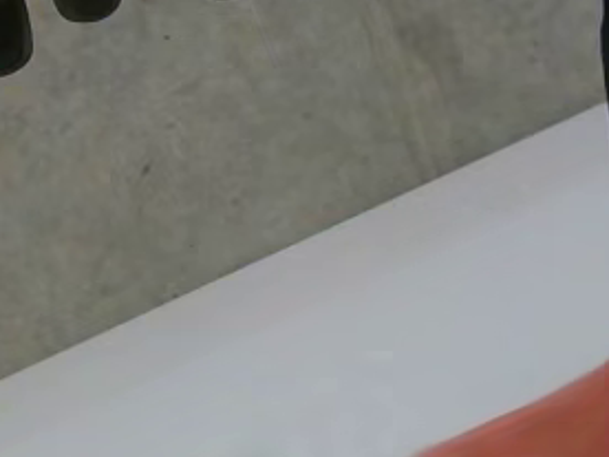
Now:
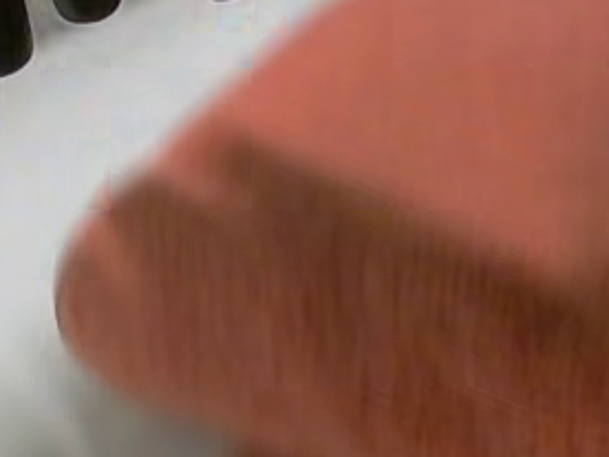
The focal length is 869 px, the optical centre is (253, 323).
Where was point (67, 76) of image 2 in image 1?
[465, 213]
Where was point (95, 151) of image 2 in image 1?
[526, 281]
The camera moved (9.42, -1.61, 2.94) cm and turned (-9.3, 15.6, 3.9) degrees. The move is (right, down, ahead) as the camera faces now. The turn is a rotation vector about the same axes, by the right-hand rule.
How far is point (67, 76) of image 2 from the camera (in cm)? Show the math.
In image 1: (465, 213)
Lens distortion: small
With the camera's turn undone = (465, 213) rotated by (9.3, -15.6, -3.9) degrees = (214, 63)
Parallax in x = 214 - 67 = 147 px
Pixels from centre = 214 - 253 = -39 px
Depth = (focal length * move right - pixels from centre * move ahead) / parallax = (869 * 9.42 - (-39) * 2.94) / 147 = (8185.98 - (-114.66)) / 147 = 8300.64 / 147 = 56.5 cm
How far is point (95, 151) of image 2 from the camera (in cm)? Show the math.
In image 1: (526, 281)
Lens distortion: small
With the camera's turn undone = (526, 281) rotated by (9.3, -15.6, -3.9) degrees = (276, 131)
Parallax in x = 276 - 95 = 181 px
Pixels from centre = 276 - 253 = 23 px
Depth = (focal length * move right - pixels from centre * move ahead) / parallax = (869 * 9.42 - 23 * 2.94) / 181 = (8185.98 - 67.62) / 181 = 8118.36 / 181 = 44.9 cm
